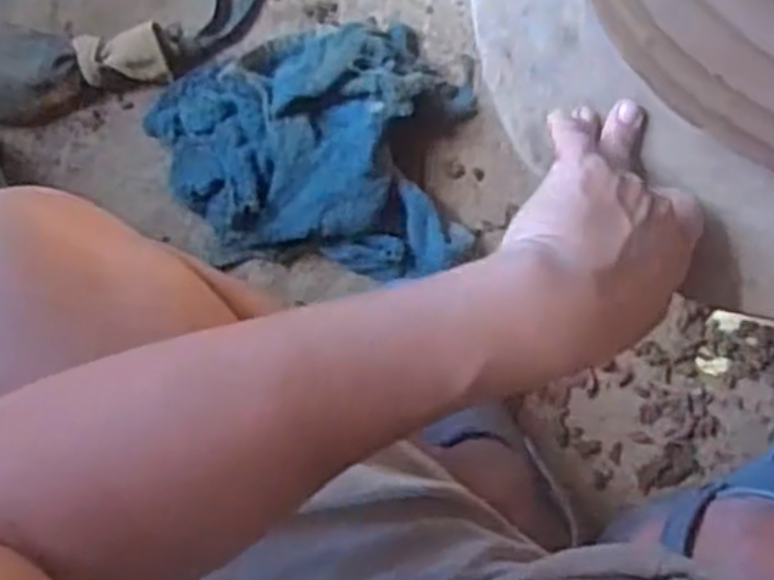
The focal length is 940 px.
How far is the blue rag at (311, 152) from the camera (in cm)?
80.4
